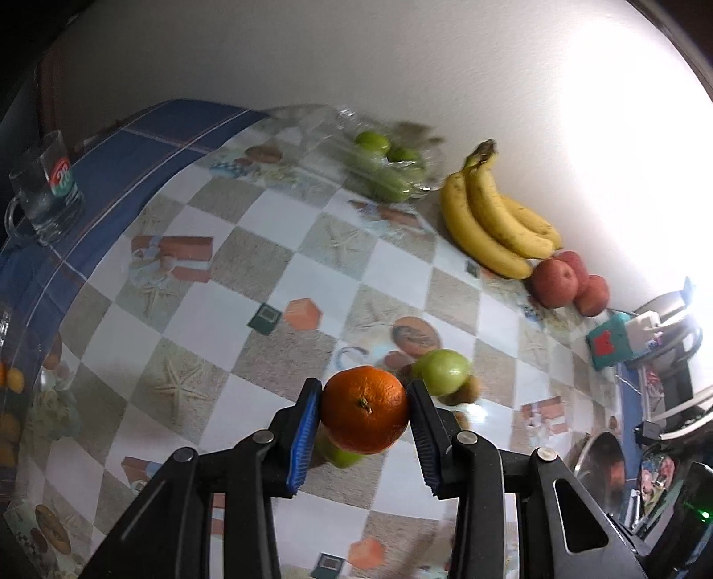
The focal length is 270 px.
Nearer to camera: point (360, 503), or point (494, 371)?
Point (360, 503).

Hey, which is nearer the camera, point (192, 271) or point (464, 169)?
Point (192, 271).

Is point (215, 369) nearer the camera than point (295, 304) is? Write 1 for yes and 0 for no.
1

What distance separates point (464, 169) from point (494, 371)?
25.3 centimeters.

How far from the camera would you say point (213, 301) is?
20.4 centimeters.

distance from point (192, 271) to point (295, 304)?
10.0 centimeters.

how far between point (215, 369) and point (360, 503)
14.9 centimeters.

